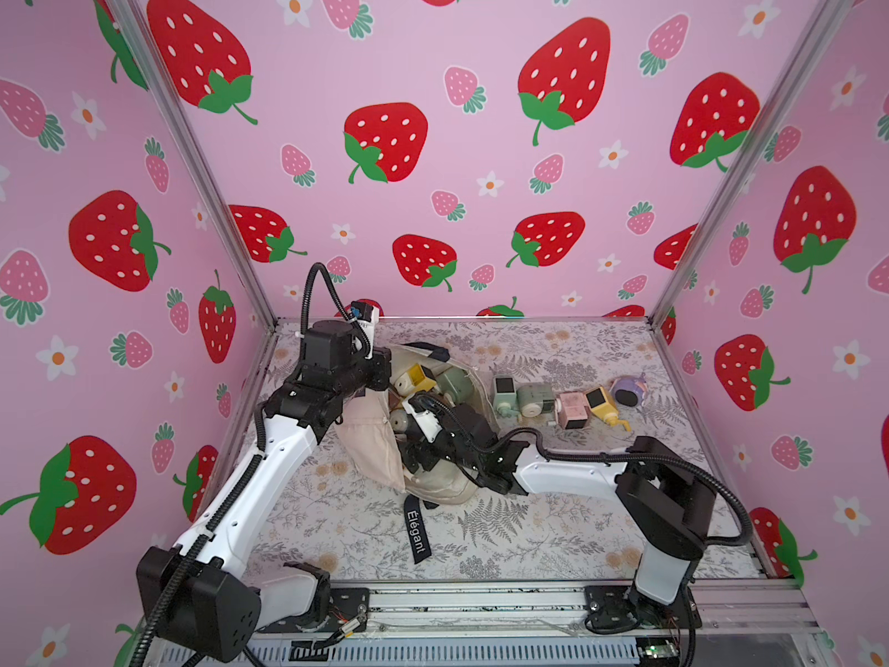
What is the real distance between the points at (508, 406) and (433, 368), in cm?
21.1
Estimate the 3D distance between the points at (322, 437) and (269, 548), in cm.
43.5
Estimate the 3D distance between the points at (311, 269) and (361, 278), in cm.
61.5
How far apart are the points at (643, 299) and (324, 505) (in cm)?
104.7
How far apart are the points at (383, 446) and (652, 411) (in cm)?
70.0
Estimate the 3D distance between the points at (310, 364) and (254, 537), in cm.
22.7
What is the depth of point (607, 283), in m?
1.18
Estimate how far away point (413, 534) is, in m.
0.84
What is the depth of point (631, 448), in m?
0.52
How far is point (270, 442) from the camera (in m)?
0.49
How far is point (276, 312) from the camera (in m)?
1.25
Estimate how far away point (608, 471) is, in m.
0.52
